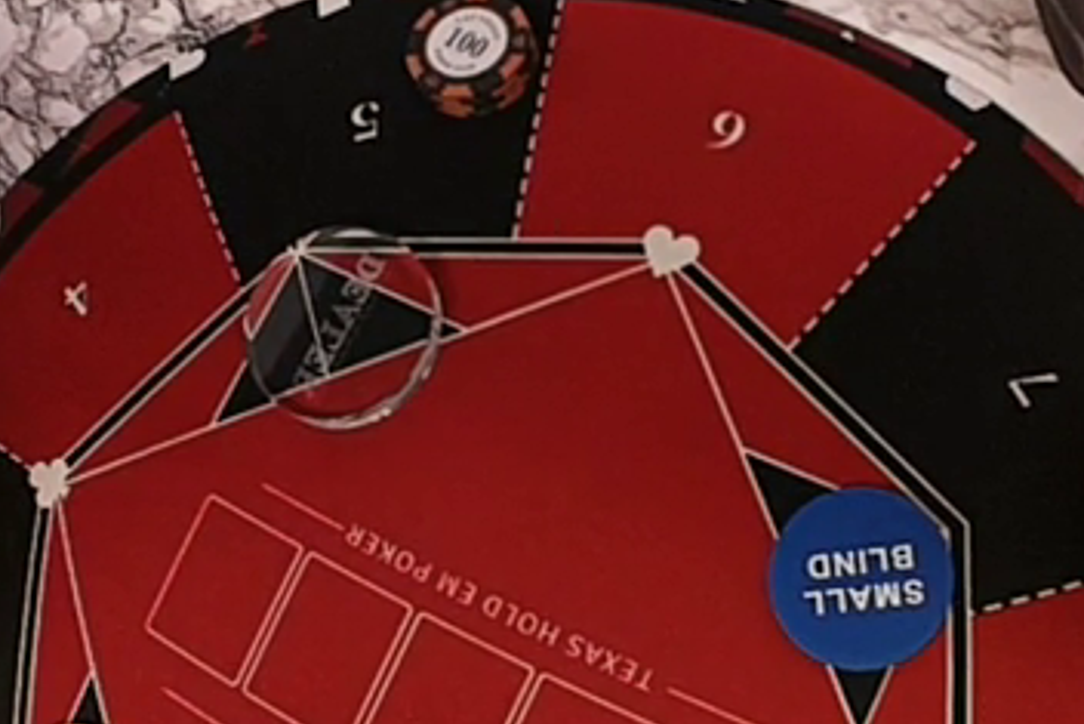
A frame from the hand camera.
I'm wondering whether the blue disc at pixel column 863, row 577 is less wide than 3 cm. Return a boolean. false
